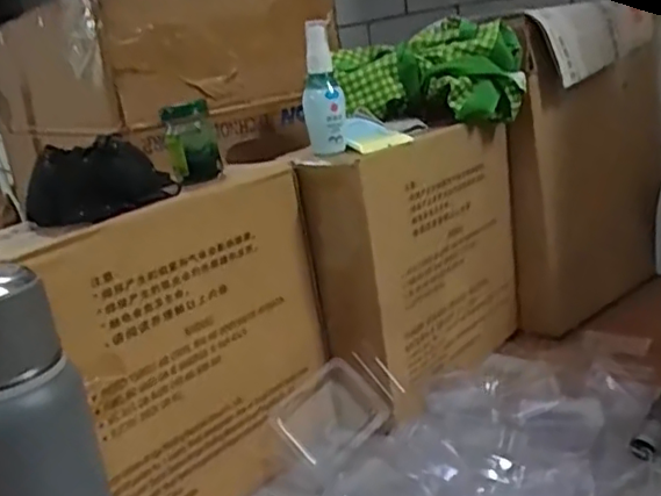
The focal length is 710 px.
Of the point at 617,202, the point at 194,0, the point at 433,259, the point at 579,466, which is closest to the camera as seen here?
the point at 579,466

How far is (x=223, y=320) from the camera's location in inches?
23.79

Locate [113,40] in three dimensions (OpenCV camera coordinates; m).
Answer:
(-0.234, -0.224, 0.767)

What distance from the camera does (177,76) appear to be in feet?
2.680

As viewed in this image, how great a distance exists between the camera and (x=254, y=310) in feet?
2.073

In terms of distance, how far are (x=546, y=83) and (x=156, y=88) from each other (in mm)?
446

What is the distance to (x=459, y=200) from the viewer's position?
75.2 centimetres

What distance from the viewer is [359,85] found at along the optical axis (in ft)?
2.540

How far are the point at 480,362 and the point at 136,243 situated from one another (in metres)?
0.455

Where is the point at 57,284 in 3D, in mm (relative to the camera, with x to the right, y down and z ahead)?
(-183, 24, 478)

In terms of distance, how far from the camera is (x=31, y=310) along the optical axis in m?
0.388

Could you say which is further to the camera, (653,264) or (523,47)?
(653,264)

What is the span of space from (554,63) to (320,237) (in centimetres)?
35.6

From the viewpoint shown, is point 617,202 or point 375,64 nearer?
point 375,64

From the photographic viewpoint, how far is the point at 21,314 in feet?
1.270

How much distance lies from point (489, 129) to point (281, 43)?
0.946ft

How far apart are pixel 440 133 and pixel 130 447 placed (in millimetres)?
420

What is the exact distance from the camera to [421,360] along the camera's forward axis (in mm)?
727

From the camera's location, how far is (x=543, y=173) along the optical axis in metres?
0.823

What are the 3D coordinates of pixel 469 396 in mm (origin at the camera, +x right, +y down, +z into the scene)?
(128, 136, 652)

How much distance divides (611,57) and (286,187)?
49.5cm

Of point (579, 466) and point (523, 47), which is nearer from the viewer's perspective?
point (579, 466)

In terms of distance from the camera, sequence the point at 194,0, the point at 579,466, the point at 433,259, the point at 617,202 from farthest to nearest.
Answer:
the point at 617,202
the point at 194,0
the point at 433,259
the point at 579,466
